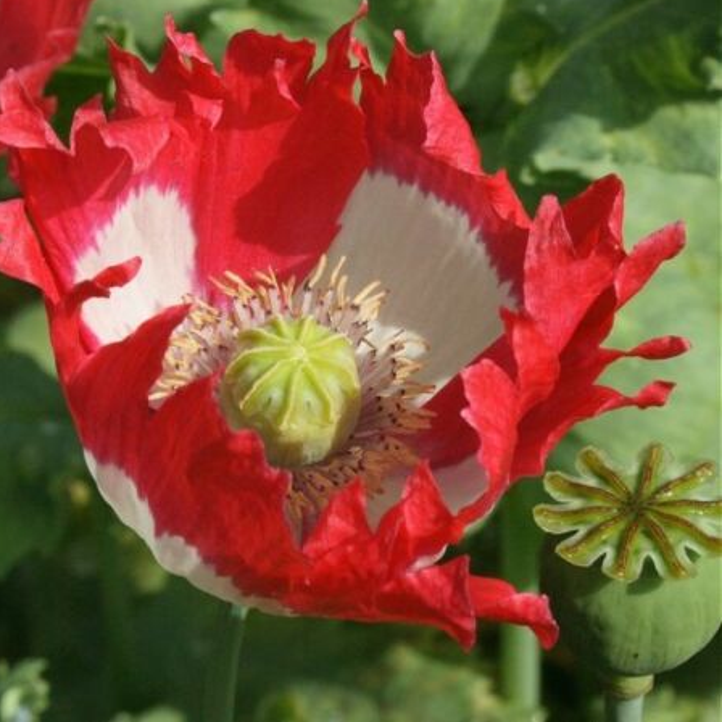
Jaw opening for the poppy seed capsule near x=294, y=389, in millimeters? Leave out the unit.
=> 17
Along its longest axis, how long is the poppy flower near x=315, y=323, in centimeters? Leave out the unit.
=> 9.3
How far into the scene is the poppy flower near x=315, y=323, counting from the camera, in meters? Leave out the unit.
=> 0.409
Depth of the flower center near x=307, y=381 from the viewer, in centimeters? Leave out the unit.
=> 39.3
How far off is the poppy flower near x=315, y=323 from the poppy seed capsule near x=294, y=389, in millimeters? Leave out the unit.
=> 20
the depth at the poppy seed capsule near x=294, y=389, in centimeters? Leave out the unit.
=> 39.1
